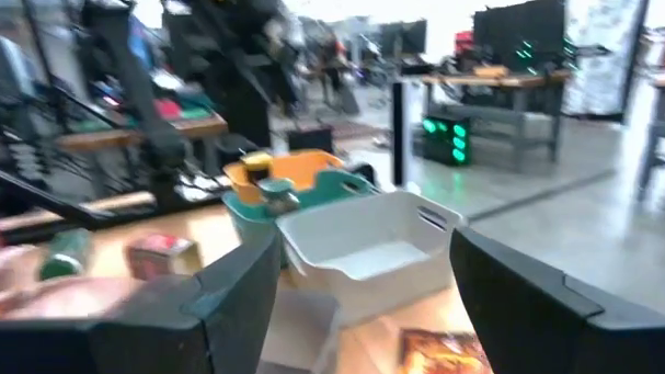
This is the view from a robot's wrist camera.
what depth is pixel [385, 172] at
Tell me briefly.

Measured from the camera, pixel [385, 172] is 10.7 ft away.

Is pixel [461, 176] more in the foreground than pixel [99, 33]?

No

Guess how far pixel [157, 146] is from the lens. Tell me briefly.

Pixel [157, 146] is at a depth of 2.1 ft.

which one is more distant pixel [313, 114] or pixel [402, 8]
Tell me briefly.

Of the two, pixel [313, 114] and pixel [402, 8], the farther is pixel [313, 114].

Less than 9 ft from the camera: is that where pixel [437, 12] is?

No

Pixel [157, 146] is how far from pixel [313, 114]? Tell me briefly.

Pixel [313, 114] and pixel [157, 146] are 13.9 ft apart.

If you measured straight from pixel [99, 33] to pixel [402, 8] with a ruler, what would you get? Tell me briefly.

A string stretched from pixel [99, 33] to pixel [402, 8] would measure 12.7 ft.

